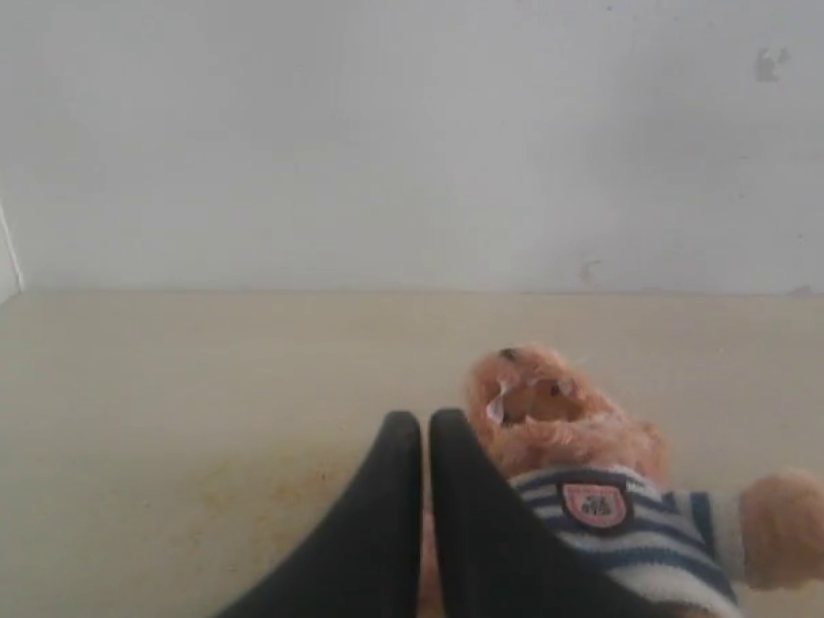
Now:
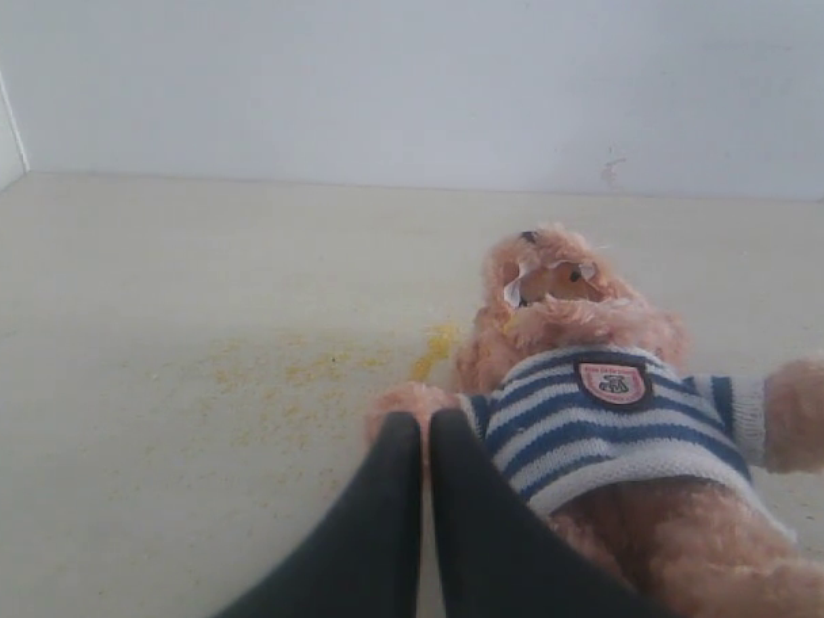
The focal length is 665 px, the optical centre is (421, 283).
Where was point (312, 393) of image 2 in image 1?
[302, 514]
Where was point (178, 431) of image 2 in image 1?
[168, 562]
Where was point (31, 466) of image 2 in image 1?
[22, 605]
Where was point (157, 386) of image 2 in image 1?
[148, 513]
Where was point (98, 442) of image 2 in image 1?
[88, 577]
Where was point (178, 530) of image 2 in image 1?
out of view
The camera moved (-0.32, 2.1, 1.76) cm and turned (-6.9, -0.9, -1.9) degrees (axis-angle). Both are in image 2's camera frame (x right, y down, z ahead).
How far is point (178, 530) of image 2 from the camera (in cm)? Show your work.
Same point in image 1: out of view, so can't triangulate
Depth ≈ 32.1 cm
